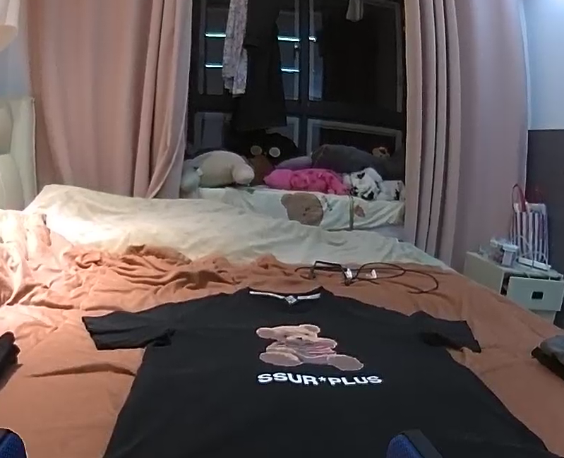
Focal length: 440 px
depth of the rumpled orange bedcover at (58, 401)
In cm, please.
49.0 centimeters.
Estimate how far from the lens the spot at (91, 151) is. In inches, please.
70.7 inches.
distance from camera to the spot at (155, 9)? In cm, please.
168.8 centimeters.
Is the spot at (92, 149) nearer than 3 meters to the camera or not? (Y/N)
Y.
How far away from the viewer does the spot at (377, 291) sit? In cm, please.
105.9 centimeters.
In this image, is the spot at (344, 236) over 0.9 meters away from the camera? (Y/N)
Y.
